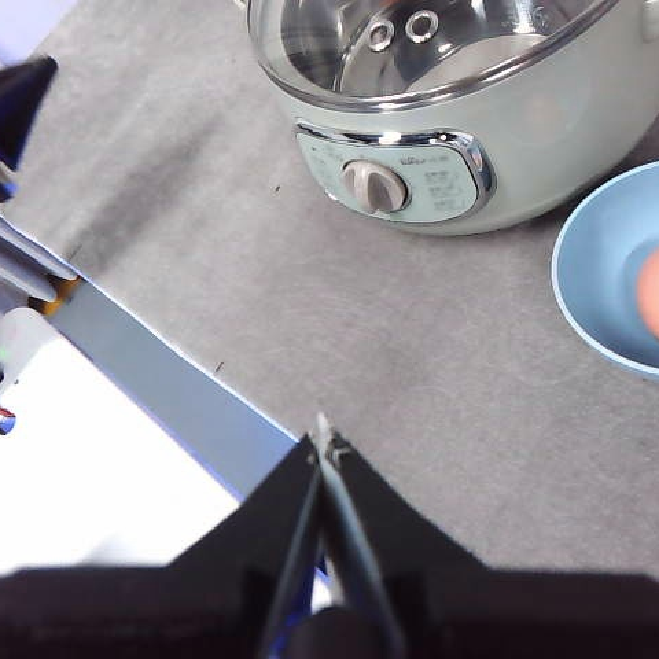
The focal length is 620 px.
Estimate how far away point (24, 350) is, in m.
0.556
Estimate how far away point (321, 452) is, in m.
0.117
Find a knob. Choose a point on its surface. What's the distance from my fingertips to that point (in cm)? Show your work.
Where the fingertips would meet: at (323, 446), depth ≈ 13.4 cm
Knob: at (375, 186), depth ≈ 34.3 cm
Forward = object depth - fingertip depth = 34.3 - 13.4 = 20.9 cm
Right of the fingertips ≈ 2.9 cm
Down from the fingertips ≈ -10.4 cm
Total distance = √(forward² + right² + down²) = √(20.9² + 2.9² + (-10.4)²) = 23.5 cm
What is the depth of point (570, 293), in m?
0.327
